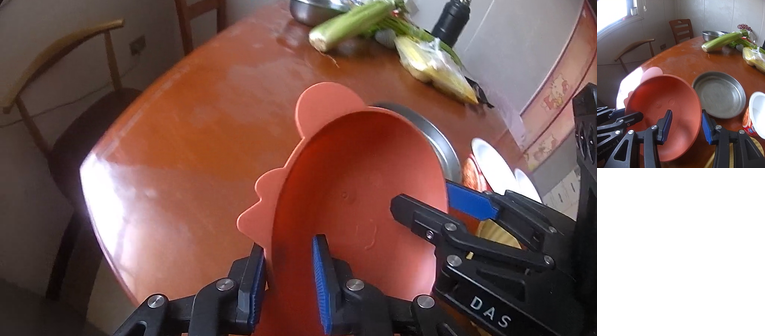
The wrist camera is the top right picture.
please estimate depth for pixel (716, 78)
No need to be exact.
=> Close to 0.22 metres.
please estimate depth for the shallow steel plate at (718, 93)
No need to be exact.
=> Close to 0.19 metres.
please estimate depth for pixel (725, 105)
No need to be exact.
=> Close to 0.16 metres.
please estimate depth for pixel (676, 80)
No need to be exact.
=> Close to 0.13 metres.
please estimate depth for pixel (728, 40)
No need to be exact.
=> Close to 0.32 metres.
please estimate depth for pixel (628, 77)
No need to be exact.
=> Close to 0.27 metres.
